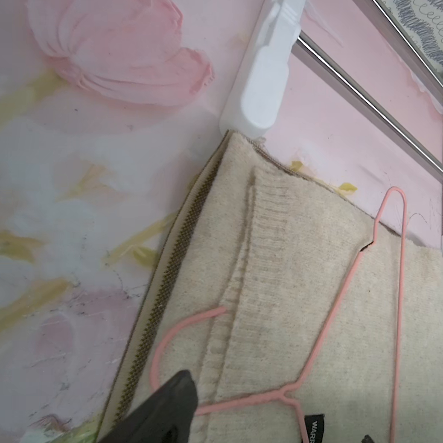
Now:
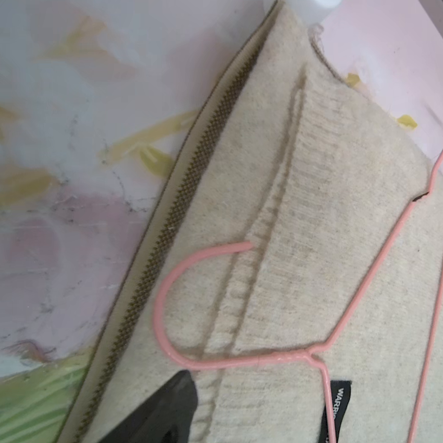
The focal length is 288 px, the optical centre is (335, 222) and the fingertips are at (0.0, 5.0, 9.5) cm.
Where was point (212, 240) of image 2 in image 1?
[193, 310]
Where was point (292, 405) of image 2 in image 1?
[271, 441]
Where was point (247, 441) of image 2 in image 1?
out of view
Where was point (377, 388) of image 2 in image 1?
[349, 418]
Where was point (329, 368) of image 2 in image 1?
[302, 405]
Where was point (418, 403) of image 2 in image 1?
[393, 429]
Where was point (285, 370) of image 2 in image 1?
[262, 410]
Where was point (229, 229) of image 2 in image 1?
[205, 299]
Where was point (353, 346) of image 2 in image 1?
[321, 382]
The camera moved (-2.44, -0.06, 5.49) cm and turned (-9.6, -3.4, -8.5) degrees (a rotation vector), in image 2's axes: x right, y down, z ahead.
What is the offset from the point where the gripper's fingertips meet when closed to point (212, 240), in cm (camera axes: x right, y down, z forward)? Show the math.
Same point in image 1: (193, 310)
Lens distortion: small
Without the rotation = (193, 310) rotated by (9.6, 3.4, 8.5) degrees = (210, 239)
Parallax in x = 210 - 212 = -2 px, too small to triangulate
Depth by eye ~ 14.6 cm
Right of the camera = (x - centre x) * depth / focal length = (212 - 335) * 14.6 / 288 = -6.2 cm
Down from the camera = (y - centre y) * depth / focal length = (240 - 222) * 14.6 / 288 = 0.9 cm
Offset = (right, down, depth) - fingertips = (-6.2, 0.9, 14.6) - (0.0, 5.0, 9.5) = (-6.2, -4.1, 5.1) cm
Between the fingers? no
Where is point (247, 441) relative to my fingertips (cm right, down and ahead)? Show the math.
Same point in image 1: out of view, so can't triangulate
Depth by eye ~ 15.6 cm
Right of the camera ~ -4.8 cm
Down from the camera ~ 11.2 cm
Offset = (right, down, depth) - fingertips = (-4.8, 11.2, 15.6) - (0.0, 5.0, 9.5) = (-4.8, 6.2, 6.1) cm
Between the fingers? no
